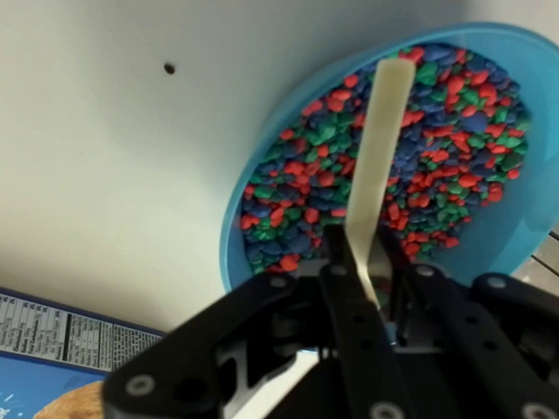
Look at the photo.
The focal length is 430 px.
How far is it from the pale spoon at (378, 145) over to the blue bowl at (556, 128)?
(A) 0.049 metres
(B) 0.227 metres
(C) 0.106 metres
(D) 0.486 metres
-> C
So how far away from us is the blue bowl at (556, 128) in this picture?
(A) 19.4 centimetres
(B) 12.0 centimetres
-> A
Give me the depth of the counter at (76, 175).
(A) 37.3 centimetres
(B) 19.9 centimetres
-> B
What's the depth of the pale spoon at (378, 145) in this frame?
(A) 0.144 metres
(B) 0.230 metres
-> A
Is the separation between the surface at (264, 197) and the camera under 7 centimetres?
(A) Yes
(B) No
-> B
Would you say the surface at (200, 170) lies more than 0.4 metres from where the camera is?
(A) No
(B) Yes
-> A
